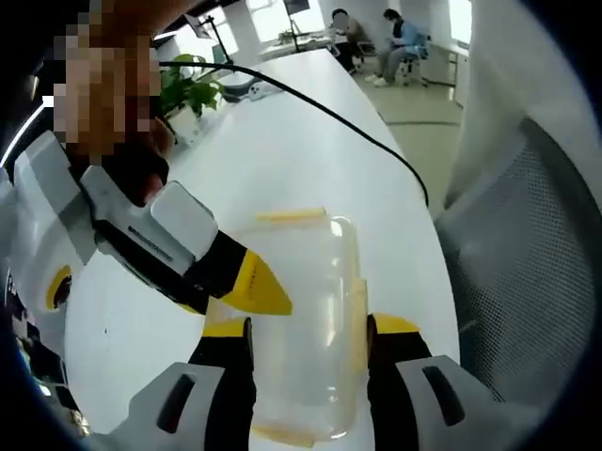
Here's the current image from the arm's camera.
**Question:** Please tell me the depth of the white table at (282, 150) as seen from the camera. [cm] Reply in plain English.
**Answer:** Roughly 34.0 cm from the viewpoint.

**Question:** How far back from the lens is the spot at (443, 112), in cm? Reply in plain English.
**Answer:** That's 161.4 cm.

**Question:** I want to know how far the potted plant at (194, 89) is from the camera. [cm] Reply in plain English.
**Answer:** Its depth is about 39.2 cm.

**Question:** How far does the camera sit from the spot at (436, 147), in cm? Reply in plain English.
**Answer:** 133.7 cm, roughly.

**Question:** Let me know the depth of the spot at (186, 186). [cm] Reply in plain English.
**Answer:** It's roughly 36.3 cm from the lens.

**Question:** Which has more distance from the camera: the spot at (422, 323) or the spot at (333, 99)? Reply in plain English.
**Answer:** It's the spot at (333, 99).

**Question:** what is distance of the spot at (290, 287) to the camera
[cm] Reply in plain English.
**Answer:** Maybe 19.4 cm.

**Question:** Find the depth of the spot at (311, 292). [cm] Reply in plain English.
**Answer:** About 18.4 cm.

